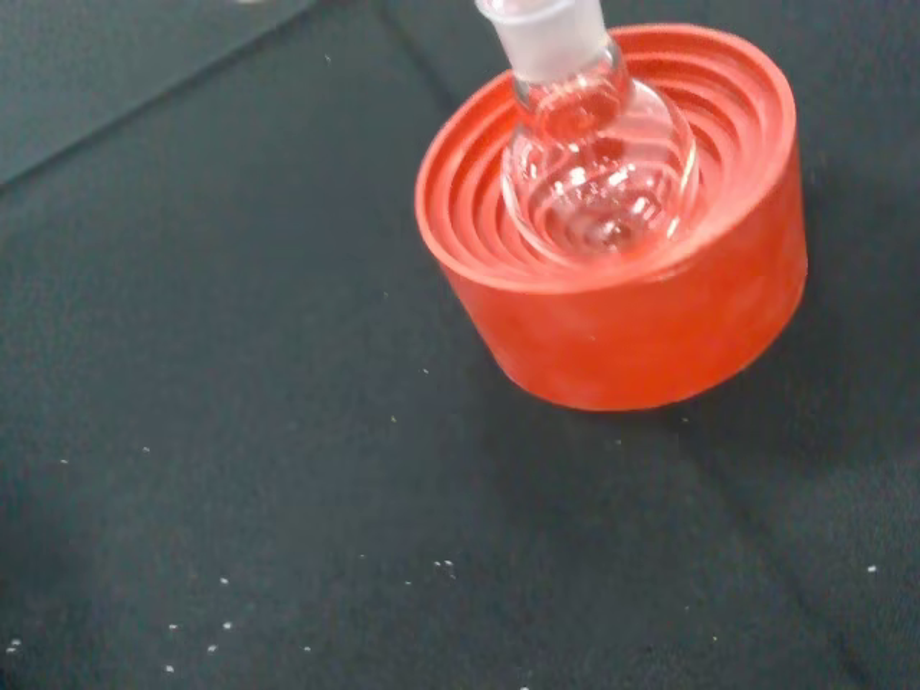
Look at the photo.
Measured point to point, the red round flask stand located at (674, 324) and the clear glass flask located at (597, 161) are 4.3 cm apart.
